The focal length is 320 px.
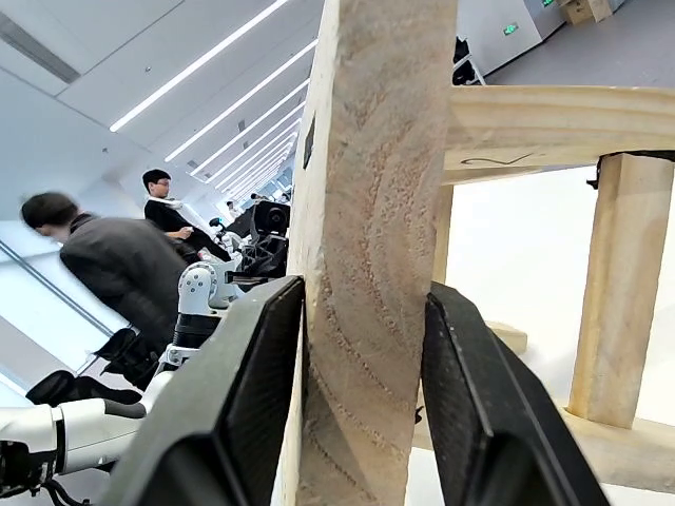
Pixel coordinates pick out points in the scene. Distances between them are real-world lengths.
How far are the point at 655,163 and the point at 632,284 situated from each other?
47mm

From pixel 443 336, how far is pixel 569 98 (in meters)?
0.097

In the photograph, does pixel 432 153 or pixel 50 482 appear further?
pixel 50 482

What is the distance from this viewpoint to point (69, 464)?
1.111ft

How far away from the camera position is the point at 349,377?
8.2 centimetres

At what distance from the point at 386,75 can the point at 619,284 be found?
0.396 feet

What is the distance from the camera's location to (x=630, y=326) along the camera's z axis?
12.8 cm

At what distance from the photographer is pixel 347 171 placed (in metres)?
0.078

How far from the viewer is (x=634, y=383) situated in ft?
0.428

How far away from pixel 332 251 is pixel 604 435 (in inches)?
5.47

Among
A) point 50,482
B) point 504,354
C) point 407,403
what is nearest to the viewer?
point 504,354

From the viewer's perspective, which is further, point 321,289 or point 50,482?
point 50,482

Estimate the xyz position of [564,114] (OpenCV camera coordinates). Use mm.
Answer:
(71, -51, 107)

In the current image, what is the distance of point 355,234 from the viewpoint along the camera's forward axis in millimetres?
79

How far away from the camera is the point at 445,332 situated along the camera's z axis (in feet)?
0.229

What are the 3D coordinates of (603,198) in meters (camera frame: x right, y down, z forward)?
(0.100, -0.027, 0.126)

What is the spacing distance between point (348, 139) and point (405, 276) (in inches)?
1.44

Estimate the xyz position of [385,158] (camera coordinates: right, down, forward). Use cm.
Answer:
(0.9, -2.7, 7.9)

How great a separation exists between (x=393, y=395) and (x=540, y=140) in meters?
0.098

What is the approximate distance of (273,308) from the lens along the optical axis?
7.4cm

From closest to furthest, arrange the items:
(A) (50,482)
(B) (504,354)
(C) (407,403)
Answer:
(B) (504,354) < (C) (407,403) < (A) (50,482)

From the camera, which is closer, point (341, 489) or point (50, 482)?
point (341, 489)

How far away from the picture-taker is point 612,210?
0.124 metres
